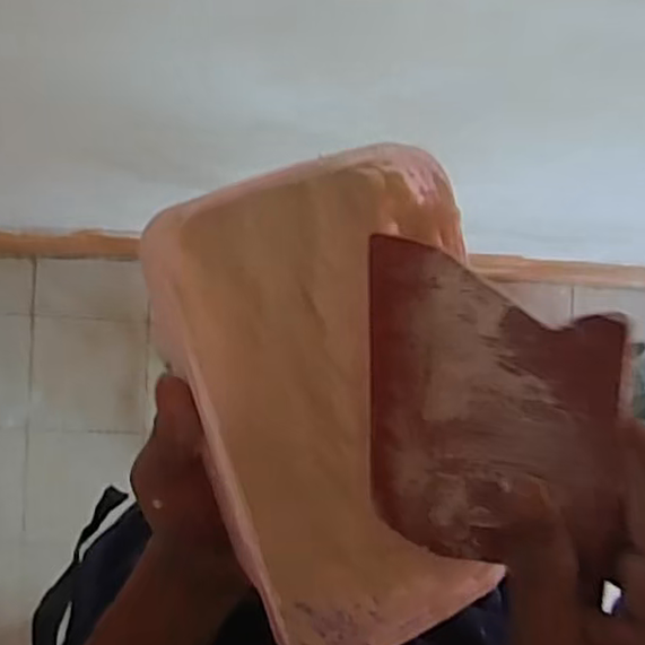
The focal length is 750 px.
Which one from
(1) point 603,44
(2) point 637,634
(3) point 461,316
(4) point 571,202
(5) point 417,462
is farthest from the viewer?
(4) point 571,202

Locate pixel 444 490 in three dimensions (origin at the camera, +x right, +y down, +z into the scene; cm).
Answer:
(4.7, 6.4, 28.5)

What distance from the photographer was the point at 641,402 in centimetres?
165.7

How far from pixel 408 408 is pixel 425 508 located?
4.2 centimetres

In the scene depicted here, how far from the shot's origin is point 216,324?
31.3 centimetres

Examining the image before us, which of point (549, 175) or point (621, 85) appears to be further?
point (549, 175)

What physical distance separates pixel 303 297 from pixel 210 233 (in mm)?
47

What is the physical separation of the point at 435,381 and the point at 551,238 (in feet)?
5.62

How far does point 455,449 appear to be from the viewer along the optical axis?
274 millimetres

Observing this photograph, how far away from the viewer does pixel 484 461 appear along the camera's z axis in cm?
26.4

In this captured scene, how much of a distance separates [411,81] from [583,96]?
37.9cm

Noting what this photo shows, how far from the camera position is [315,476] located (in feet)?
1.08

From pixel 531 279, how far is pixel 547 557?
74.32 inches

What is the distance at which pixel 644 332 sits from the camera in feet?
6.87

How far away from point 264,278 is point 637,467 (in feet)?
0.52

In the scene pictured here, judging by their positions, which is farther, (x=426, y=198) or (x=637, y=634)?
(x=426, y=198)

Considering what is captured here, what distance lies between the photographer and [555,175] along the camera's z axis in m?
1.82

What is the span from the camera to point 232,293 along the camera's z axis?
309 millimetres

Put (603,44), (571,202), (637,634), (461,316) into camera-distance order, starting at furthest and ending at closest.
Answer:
(571,202), (603,44), (461,316), (637,634)

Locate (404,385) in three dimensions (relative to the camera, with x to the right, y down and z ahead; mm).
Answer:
(32, 24, 287)

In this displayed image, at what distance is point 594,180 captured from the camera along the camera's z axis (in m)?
1.76

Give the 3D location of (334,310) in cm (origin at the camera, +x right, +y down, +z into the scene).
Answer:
(0.5, -0.5, 31.4)

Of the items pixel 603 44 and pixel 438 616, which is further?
pixel 603 44
